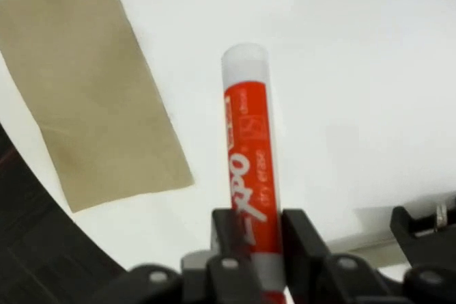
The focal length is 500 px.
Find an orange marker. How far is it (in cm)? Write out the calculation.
Position in the image: (252, 152)
Edges: (230, 192), (276, 188)
Span in the image = sqrt((276 - 230)^2 + (192 - 188)^2) = 46 px
Real span ≈ 1.5 cm
Depth = focal length * real span / span in the image = 500 * 1.5 / 46 = 16.3 cm
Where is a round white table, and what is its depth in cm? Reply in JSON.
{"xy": [334, 97], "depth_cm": 28.3}
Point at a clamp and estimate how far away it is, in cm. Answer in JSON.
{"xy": [448, 240], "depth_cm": 27.6}
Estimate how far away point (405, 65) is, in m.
0.262
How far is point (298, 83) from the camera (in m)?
0.286
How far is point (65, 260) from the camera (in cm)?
148.8
